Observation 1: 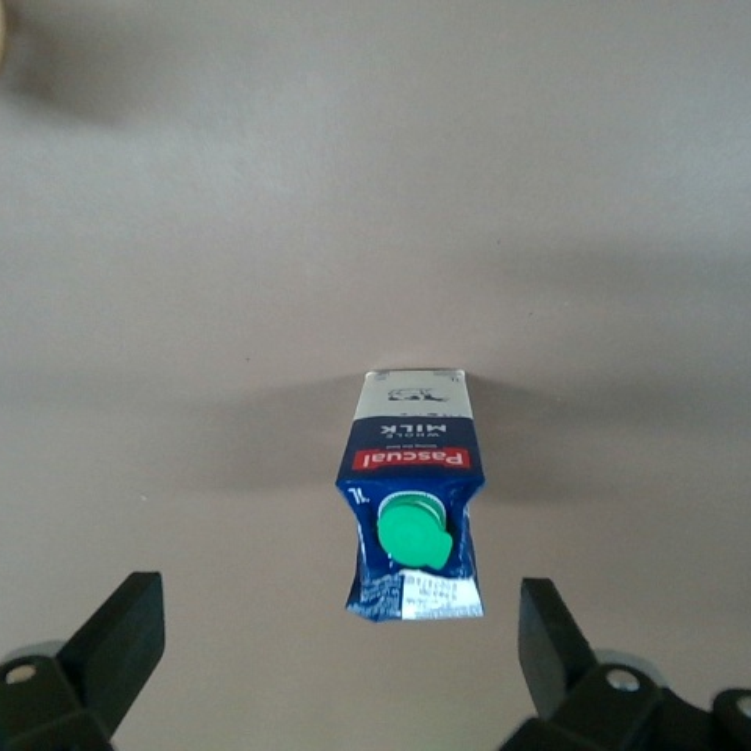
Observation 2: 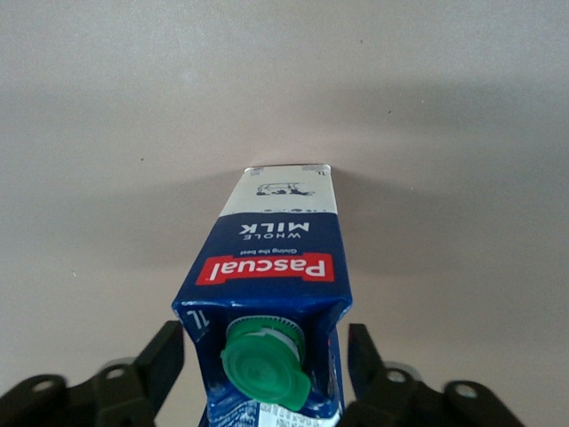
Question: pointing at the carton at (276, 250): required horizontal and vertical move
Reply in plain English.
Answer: Roughly 0.5 centimetres to the right and 4.7 centimetres up.

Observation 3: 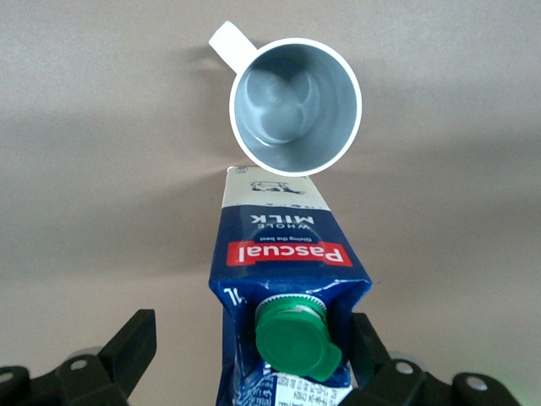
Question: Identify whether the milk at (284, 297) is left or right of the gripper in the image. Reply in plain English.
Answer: Pretty sure it's right.

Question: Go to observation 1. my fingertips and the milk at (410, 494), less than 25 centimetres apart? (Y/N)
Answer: Y

